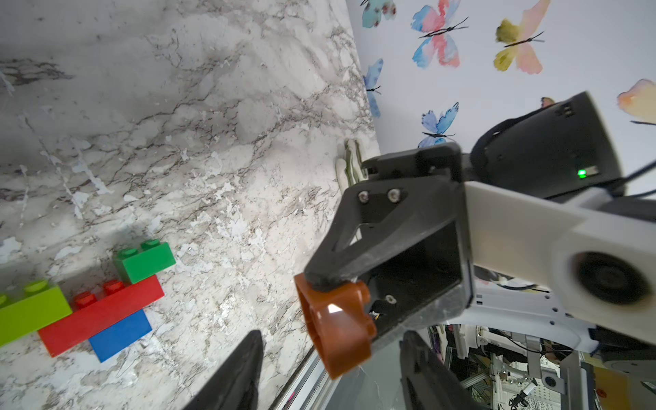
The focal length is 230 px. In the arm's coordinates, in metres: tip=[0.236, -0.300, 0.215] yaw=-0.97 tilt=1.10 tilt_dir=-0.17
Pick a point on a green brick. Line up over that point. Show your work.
Green brick: at (137, 265)
Going straight down, the gripper lands at: (331, 339)
Gap right in the image ≈ -0.025 m
Gap up in the image ≈ 0.028 m
Image right, in the arm's axes = (cos(yaw), sin(yaw)) = (cos(-0.97), sin(-0.97)) = (0.565, -0.825)
Image up, in the arm's axes = (-sin(yaw), cos(yaw)) = (0.825, 0.565)
Move = gap right × image right + gap up × image up = -0.025 × (0.565, -0.825) + 0.028 × (0.825, 0.565) = (0.009, 0.036) m
Target = tip + move = (0.236, -0.300) + (0.009, 0.036) = (0.245, -0.264) m
Length of the move = √(0.009² + 0.036²) = 0.037 m
Lined up before moving (within 0.02 m)? 0.037 ≥ 0.02, so no
